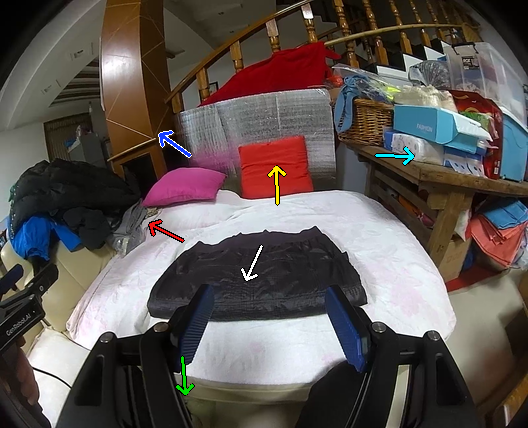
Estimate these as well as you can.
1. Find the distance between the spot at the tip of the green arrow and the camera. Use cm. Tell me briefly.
Around 41.5 centimeters.
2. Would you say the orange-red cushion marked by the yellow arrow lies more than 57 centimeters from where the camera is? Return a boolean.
True
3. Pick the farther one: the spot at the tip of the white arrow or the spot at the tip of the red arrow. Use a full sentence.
The spot at the tip of the red arrow is the farther one.
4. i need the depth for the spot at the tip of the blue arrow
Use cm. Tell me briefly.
Looks like 103.3 centimeters.
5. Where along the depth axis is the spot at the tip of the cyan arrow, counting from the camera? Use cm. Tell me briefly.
Approximately 50.1 centimeters.
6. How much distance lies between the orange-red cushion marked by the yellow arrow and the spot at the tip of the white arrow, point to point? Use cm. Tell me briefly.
Just about 82.2 centimeters.
